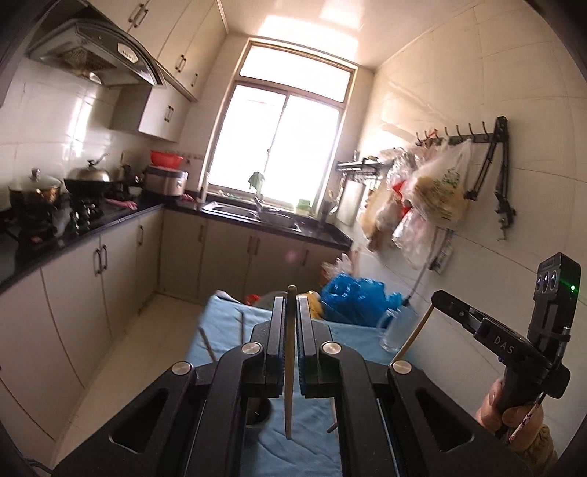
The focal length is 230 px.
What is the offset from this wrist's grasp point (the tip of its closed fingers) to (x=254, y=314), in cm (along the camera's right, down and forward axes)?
(-11.8, 18.4, 55.5)

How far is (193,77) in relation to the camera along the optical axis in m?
1.349

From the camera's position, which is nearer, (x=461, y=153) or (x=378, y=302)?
(x=461, y=153)

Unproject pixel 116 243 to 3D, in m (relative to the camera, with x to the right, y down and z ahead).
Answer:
(-0.895, -0.013, 0.903)

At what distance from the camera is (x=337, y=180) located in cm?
201.7

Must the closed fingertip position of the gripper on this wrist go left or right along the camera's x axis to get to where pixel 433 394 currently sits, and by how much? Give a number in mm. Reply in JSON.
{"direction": "right", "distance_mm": 44}

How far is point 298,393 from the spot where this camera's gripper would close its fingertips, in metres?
0.423

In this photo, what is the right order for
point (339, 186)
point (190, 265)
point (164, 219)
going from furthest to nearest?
point (339, 186) > point (190, 265) > point (164, 219)

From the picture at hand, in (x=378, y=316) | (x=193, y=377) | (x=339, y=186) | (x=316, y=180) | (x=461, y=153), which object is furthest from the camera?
(x=316, y=180)

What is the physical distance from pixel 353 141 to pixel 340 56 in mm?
975

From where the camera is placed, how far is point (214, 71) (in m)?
1.608

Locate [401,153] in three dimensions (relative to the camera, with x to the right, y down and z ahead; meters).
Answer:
(0.561, -0.469, 0.989)

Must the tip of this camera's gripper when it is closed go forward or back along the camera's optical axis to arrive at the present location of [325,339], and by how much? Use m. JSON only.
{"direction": "back", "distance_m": 0.043}

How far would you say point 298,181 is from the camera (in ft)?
6.999

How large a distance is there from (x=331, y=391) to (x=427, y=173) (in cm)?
82.0

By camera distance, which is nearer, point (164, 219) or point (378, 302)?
point (378, 302)

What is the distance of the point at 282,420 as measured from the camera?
348 millimetres

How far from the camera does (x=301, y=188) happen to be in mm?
2156

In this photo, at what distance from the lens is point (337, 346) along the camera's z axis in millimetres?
80

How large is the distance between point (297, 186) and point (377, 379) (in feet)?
7.129

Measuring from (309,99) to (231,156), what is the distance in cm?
96.7

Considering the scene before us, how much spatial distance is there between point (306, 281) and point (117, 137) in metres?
1.885

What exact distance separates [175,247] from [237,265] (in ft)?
1.644

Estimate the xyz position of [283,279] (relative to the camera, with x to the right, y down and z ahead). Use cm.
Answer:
(-6.5, 25.8, 170.8)

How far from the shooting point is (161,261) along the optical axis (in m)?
1.578

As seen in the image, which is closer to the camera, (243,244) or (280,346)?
(280,346)

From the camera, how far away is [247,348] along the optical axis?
7.9 centimetres
